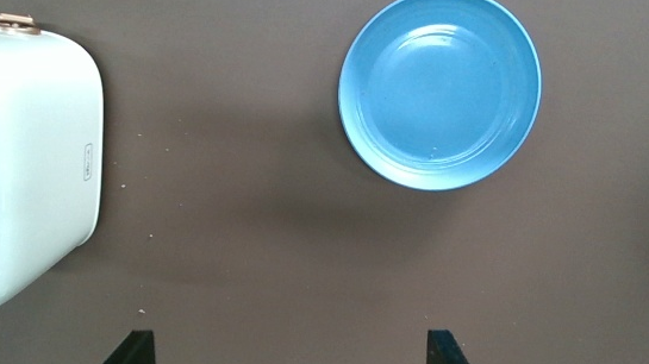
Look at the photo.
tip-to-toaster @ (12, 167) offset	Left: 8.8 inches, up: 1.8 inches, forward: 7.3 inches.
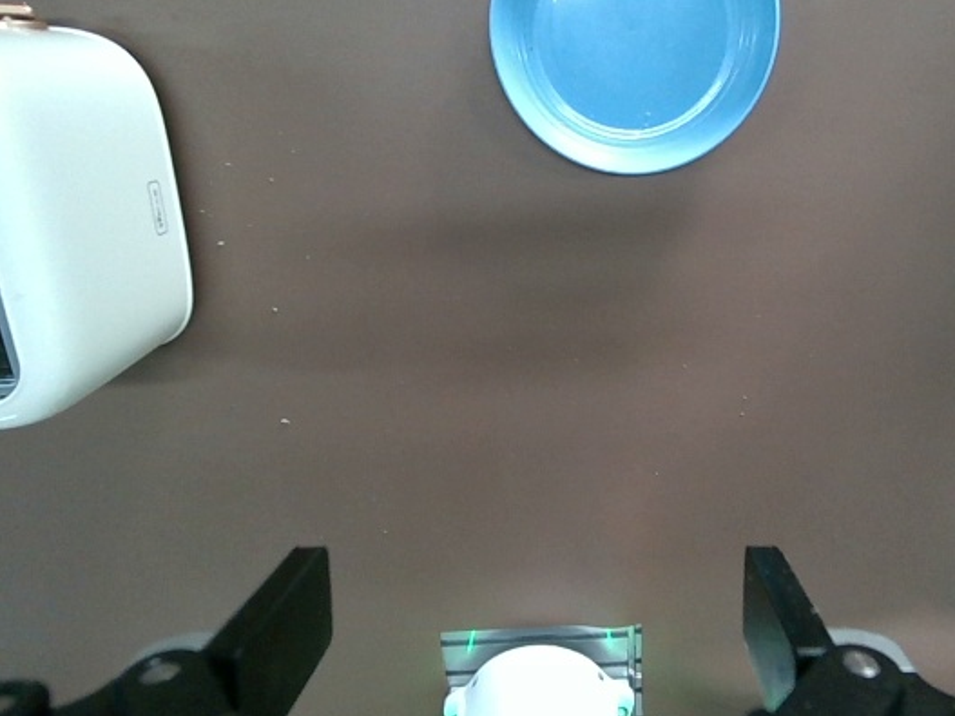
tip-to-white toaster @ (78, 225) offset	Left: 11.3 inches, up: 3.2 inches, forward: 9.8 inches.
